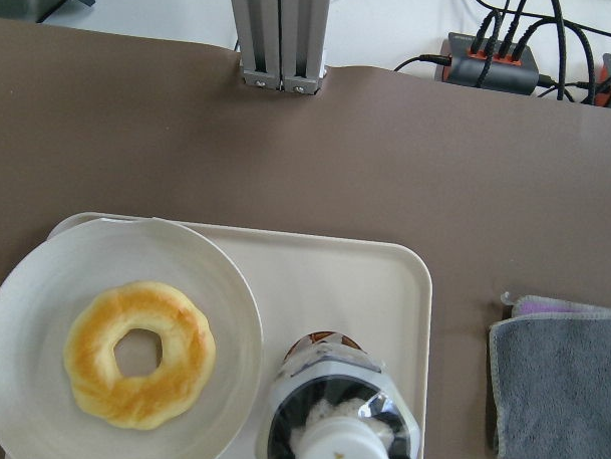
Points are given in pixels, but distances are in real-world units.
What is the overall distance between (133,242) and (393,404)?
24.3 cm

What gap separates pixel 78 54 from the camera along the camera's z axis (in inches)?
15.72

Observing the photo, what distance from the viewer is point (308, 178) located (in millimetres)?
389

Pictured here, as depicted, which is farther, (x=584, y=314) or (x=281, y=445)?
(x=584, y=314)

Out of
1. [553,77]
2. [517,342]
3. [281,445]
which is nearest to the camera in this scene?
[281,445]

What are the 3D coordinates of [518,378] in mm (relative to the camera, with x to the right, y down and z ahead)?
(165, 116, 363)

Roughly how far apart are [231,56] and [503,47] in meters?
0.287

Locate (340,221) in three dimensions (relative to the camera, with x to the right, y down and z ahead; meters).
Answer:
(0.029, -0.007, 0.385)

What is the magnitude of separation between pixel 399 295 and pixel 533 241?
0.122m

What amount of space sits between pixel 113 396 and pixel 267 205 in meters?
0.181

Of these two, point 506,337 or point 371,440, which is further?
point 506,337

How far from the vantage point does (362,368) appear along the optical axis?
21.1 centimetres

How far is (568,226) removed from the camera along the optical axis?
0.391m

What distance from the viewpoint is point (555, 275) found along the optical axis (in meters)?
0.385

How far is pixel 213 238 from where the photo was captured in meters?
0.376

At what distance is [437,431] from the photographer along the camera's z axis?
1.190ft

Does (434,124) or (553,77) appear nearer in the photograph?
(434,124)

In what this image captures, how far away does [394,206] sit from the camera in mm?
389

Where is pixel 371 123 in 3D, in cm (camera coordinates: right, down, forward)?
(5.7, -9.1, 39.9)

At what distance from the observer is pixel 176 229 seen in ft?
1.154

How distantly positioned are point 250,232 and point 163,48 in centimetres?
18.1

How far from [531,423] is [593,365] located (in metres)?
0.069

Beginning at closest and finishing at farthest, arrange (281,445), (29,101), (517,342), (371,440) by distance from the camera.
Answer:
(371,440) → (281,445) → (517,342) → (29,101)
